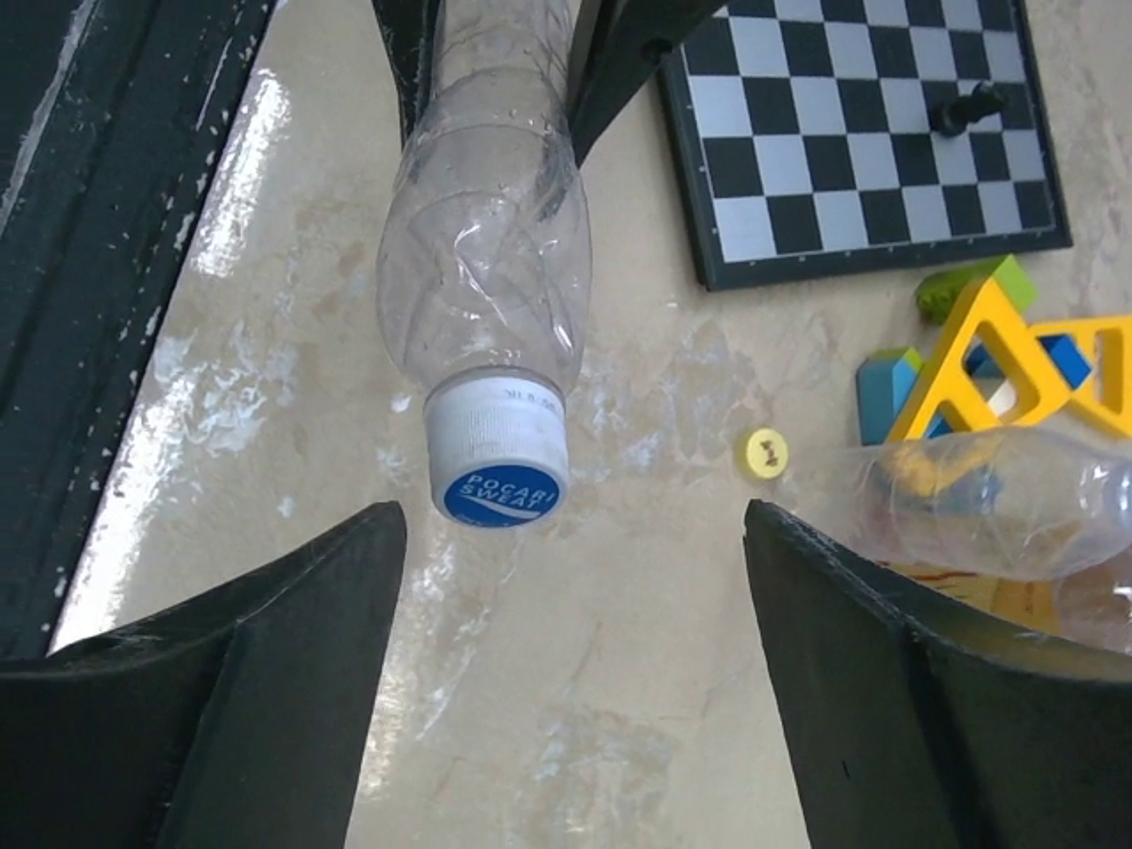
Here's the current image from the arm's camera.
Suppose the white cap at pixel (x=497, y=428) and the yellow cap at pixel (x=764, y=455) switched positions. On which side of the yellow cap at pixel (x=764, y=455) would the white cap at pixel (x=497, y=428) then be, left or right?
Right

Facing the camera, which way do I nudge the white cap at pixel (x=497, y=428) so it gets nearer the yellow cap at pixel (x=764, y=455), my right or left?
Left

